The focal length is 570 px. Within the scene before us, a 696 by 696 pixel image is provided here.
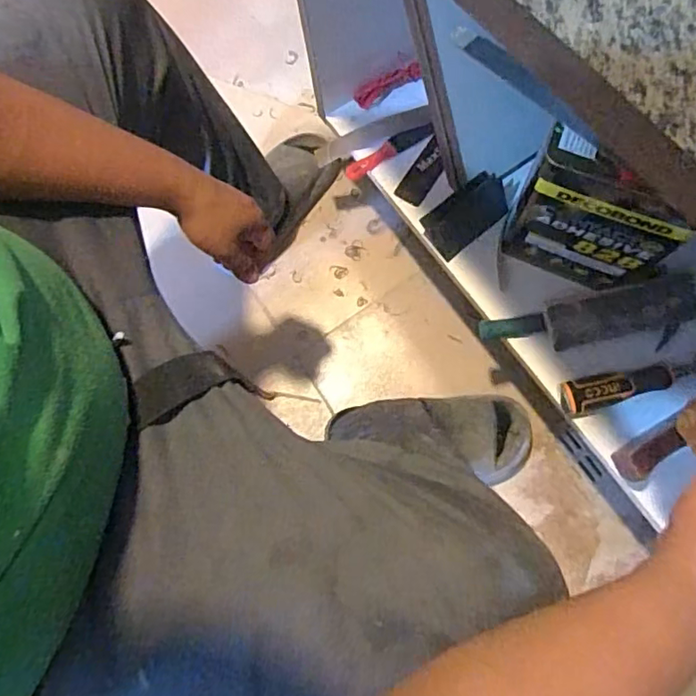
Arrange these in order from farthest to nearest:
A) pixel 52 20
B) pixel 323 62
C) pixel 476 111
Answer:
pixel 323 62
pixel 476 111
pixel 52 20

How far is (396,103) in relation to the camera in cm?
80.7

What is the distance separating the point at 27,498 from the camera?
0.298 m

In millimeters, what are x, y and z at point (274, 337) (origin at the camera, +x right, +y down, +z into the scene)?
(-113, -30, 904)

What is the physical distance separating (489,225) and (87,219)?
0.494m

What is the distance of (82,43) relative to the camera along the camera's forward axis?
473 mm

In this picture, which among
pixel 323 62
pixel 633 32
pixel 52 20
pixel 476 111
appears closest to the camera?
pixel 633 32

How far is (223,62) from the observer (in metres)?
1.068

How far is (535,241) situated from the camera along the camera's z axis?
2.194 feet

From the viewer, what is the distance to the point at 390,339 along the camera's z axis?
907 millimetres

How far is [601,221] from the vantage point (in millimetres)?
565

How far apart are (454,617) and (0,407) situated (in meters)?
0.266

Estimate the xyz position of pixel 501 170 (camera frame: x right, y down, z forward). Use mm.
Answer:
(201, -235, 695)

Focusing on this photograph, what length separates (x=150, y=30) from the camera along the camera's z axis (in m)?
0.541

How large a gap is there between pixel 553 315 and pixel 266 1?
951 millimetres

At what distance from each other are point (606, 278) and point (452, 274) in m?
0.191

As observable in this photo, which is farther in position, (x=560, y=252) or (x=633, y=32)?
(x=560, y=252)

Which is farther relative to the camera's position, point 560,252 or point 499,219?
point 499,219

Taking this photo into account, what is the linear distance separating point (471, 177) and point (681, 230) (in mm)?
274

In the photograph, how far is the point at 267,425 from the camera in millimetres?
426

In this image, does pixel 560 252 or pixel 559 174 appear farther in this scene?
pixel 560 252

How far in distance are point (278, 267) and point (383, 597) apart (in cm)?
64.9

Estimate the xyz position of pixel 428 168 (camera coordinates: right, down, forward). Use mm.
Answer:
(119, -269, 784)
